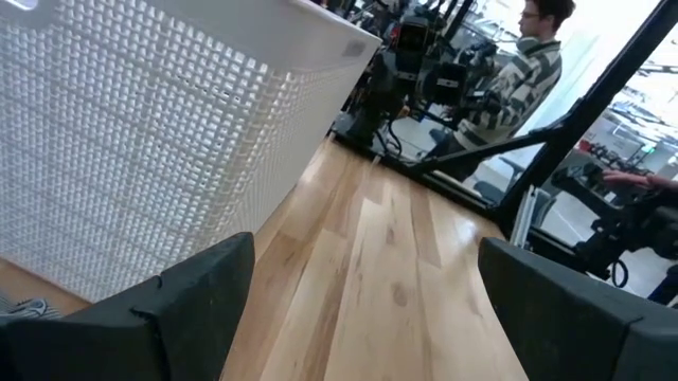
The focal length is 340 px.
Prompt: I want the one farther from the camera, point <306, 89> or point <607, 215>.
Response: point <607, 215>

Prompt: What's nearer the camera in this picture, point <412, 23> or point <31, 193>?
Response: point <31, 193>

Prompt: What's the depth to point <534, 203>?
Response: 70.1 cm

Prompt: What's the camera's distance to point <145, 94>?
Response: 14.5 cm

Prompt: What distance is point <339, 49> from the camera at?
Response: 18.6 cm

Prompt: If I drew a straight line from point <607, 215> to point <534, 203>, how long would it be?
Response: 17.6 cm

